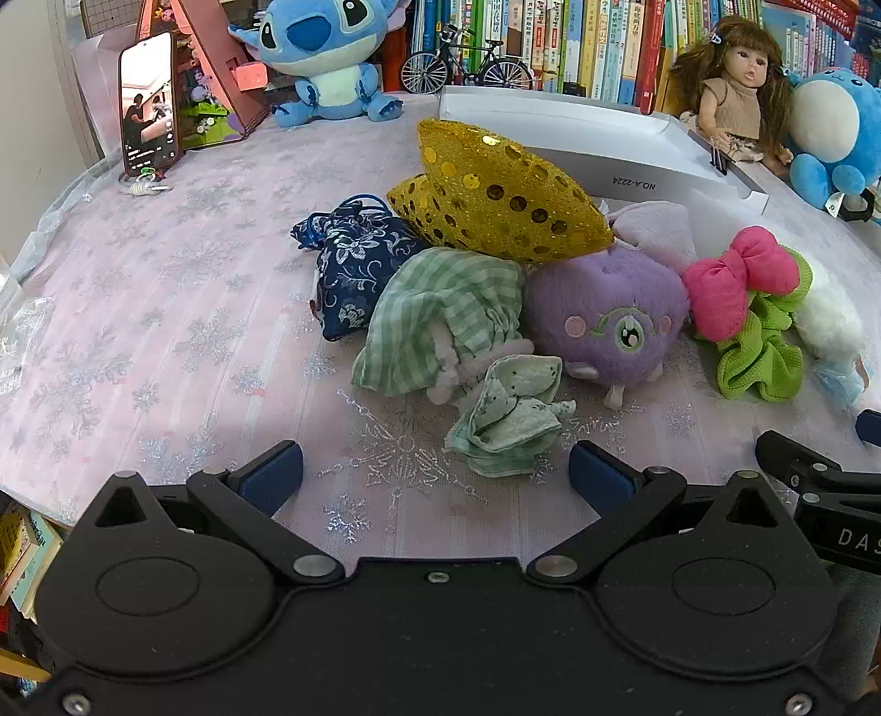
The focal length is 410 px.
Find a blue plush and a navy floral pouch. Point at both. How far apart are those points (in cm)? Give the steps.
Blue plush: pixel (322, 43), depth: about 32.5 cm
Navy floral pouch: pixel (362, 244), depth: about 18.9 cm
Offset in the image plane: about 27.6 cm
Depth offset = 32.5 - 18.9 = 13.6 cm
Total distance = sqrt(offset in the image plane^2 + depth offset^2) = sqrt(27.6^2 + 13.6^2) = 30.8 cm
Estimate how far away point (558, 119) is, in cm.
41.8
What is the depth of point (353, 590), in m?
0.054
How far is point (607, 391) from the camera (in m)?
0.168
